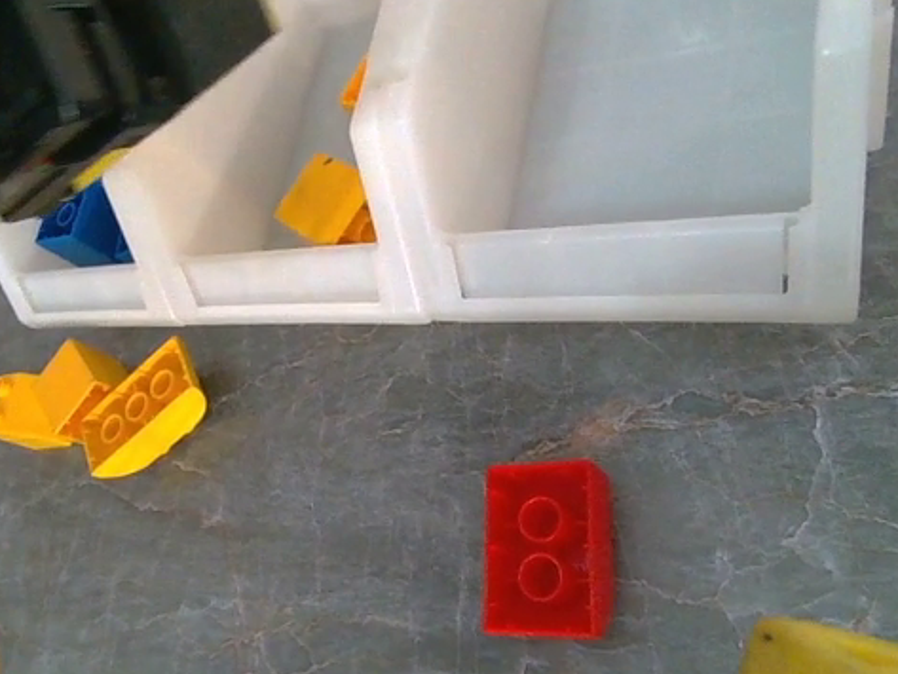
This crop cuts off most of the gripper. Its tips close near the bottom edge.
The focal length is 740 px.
the red lego at (551, 572) forward distance from tips along the gripper's pointing direction (cm)	9
the red lego at (551, 572) lateral offset from jaws (cm; positive means right)	5
